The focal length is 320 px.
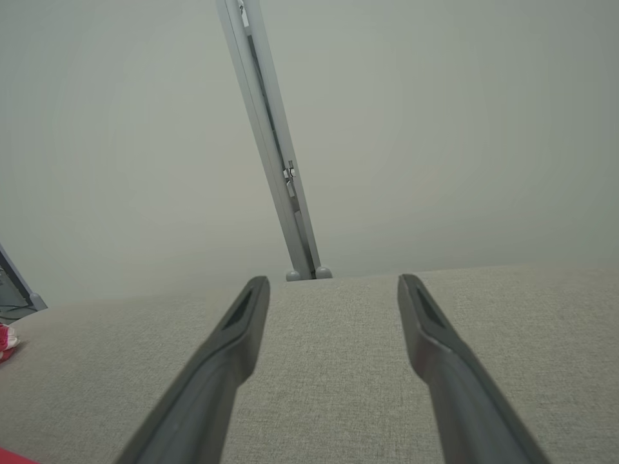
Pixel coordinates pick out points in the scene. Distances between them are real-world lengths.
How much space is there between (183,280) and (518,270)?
79.0 cm

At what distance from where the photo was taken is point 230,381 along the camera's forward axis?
0.07 m

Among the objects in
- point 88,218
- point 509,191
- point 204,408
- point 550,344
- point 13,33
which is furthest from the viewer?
point 88,218

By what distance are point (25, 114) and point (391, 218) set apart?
0.90 metres

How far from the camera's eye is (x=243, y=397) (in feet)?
0.88

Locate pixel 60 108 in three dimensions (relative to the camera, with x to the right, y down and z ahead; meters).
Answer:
(-0.568, -0.281, 0.768)

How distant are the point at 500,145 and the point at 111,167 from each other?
0.84 meters

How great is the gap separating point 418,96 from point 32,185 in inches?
38.92

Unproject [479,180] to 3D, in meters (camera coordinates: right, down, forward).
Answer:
(0.322, -0.098, 0.594)

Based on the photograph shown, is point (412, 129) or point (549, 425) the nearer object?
point (549, 425)

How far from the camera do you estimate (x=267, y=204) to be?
73.2 cm

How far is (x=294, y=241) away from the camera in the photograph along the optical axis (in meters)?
0.76

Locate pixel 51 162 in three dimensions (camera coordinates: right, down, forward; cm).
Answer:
(-64.7, -17.3, 83.7)

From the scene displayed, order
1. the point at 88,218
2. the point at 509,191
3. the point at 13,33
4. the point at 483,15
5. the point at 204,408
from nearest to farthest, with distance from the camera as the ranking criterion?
the point at 204,408
the point at 483,15
the point at 509,191
the point at 13,33
the point at 88,218

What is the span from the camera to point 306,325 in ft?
1.14

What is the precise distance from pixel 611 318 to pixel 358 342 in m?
0.23

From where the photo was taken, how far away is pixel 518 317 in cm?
29.0

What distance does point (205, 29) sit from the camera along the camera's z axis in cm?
62.4

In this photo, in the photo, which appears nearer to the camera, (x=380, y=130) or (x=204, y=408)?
(x=204, y=408)

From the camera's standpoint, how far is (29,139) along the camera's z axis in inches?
32.57

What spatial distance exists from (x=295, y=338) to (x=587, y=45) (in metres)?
0.62

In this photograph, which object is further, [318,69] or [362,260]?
[362,260]

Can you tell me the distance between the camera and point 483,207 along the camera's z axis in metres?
0.61
